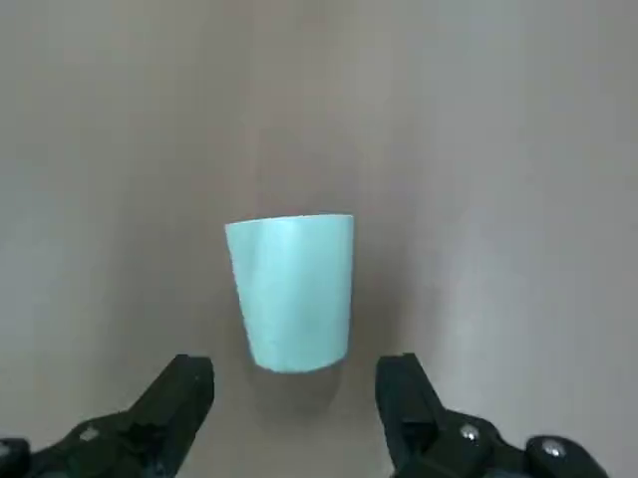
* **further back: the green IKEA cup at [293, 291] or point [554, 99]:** Point [554, 99]
